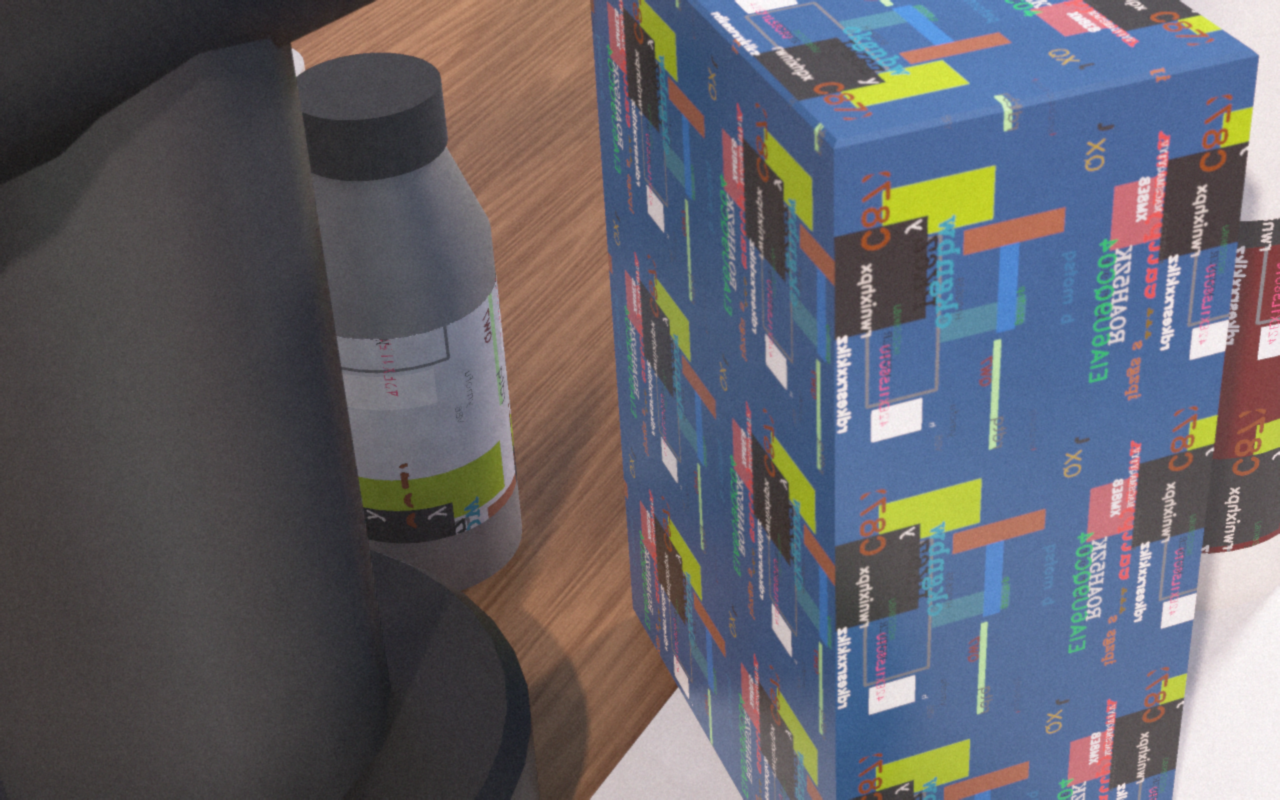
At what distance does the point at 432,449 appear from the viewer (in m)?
0.441

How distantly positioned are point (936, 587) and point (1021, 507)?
0.018 meters

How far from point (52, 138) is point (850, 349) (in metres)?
0.111

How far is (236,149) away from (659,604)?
0.165 meters

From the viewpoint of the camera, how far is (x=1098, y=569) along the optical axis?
0.343 m

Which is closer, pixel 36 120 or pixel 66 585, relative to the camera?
pixel 36 120

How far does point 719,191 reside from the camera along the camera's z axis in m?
0.333

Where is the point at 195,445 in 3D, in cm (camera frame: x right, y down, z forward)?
(-6.4, 0.7, 31.0)

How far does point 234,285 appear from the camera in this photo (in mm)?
303

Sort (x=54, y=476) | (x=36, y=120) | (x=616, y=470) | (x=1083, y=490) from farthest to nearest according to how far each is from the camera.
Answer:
(x=616, y=470), (x=1083, y=490), (x=54, y=476), (x=36, y=120)

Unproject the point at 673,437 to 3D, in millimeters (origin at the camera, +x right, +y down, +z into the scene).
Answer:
(6, 7, 391)

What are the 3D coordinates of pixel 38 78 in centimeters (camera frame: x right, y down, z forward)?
(-7.2, -3.8, 25.7)

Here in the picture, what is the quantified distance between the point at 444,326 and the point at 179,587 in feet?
0.389

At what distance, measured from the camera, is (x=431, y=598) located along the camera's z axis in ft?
1.328

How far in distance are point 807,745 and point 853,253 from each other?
100 millimetres

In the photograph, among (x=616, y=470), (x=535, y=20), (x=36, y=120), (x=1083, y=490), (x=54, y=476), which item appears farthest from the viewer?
(x=535, y=20)

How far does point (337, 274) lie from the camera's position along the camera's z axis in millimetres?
419

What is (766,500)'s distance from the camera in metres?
0.347

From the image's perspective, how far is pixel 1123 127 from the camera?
0.980 feet

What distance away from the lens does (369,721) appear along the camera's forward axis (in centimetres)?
36.5

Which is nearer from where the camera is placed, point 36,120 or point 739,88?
point 36,120

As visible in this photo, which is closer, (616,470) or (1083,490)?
(1083,490)

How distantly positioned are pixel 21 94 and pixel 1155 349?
0.167 meters
